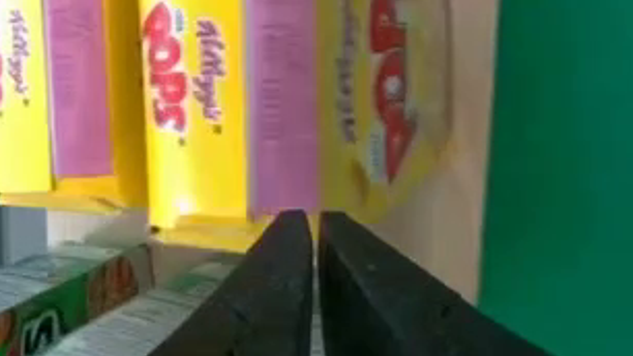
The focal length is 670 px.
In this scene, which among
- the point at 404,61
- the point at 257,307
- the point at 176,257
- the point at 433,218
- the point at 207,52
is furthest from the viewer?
the point at 176,257

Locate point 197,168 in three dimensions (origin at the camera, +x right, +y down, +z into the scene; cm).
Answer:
(-2.3, -0.2, 12.7)

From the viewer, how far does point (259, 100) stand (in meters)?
0.121

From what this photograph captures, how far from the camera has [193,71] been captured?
0.123m

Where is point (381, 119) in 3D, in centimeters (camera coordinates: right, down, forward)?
(1.5, -1.4, 15.6)

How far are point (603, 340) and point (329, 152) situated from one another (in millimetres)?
299

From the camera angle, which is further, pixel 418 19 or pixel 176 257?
pixel 176 257

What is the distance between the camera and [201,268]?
26.5 cm

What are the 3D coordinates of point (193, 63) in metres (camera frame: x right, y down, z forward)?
(-0.023, -0.022, 0.123)

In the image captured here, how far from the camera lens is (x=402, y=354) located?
0.066 m

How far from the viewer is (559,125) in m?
0.361

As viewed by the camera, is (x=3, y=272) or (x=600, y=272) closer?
(x=3, y=272)

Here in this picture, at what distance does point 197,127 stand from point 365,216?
44 millimetres

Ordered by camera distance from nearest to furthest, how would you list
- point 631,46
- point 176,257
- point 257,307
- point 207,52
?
point 257,307
point 207,52
point 176,257
point 631,46

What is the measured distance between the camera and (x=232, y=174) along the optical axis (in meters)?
0.125

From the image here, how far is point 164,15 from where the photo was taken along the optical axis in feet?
0.405

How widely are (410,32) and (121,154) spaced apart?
0.264 feet

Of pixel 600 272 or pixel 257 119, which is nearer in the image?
pixel 257 119

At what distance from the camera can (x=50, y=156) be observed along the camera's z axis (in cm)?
13.9

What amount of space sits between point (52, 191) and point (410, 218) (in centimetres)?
13.9

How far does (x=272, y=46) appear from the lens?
11.9cm

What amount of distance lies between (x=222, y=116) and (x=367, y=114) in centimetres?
3.8
